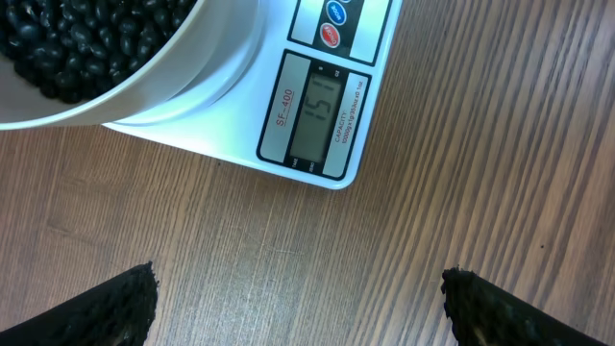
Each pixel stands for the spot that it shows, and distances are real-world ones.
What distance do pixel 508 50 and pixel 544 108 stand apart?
0.146ft

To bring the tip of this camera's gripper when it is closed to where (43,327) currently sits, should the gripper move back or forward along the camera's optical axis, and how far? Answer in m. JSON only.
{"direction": "back", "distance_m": 0.037}

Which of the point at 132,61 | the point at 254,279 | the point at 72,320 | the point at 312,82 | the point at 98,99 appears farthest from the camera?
the point at 254,279

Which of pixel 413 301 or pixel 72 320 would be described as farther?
pixel 413 301

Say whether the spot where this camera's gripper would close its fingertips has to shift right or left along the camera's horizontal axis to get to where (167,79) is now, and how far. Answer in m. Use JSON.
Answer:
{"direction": "left", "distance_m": 0.053}

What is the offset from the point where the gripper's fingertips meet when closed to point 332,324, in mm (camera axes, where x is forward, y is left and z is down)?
(111, -17, 66)

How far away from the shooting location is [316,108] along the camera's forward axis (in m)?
0.19

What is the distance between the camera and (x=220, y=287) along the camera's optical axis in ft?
0.68

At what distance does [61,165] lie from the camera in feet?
0.69

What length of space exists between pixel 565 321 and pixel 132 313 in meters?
0.26

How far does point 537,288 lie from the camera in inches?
8.03

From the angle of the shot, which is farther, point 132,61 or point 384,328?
point 384,328

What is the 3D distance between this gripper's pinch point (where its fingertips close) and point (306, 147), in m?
0.11

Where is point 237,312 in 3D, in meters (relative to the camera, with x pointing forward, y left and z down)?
(0.207, 0.047, 0.093)

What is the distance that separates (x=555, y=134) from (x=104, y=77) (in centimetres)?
27.2

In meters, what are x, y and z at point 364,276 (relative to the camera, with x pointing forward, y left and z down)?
(0.206, -0.037, 0.067)

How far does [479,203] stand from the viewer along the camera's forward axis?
20.4cm

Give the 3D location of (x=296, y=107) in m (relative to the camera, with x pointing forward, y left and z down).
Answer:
(0.187, 0.007, -0.040)

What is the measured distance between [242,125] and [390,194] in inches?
4.10

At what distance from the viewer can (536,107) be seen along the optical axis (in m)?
0.20

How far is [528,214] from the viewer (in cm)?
20.4

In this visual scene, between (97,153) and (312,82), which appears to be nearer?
(312,82)

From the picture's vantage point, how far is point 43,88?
15.7 centimetres

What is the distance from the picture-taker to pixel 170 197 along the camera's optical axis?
0.21 meters

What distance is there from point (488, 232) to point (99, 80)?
0.25 meters

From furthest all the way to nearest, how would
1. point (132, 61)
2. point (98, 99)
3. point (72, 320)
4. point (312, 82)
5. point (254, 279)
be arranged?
point (254, 279) → point (312, 82) → point (132, 61) → point (98, 99) → point (72, 320)

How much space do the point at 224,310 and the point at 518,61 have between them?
256 millimetres
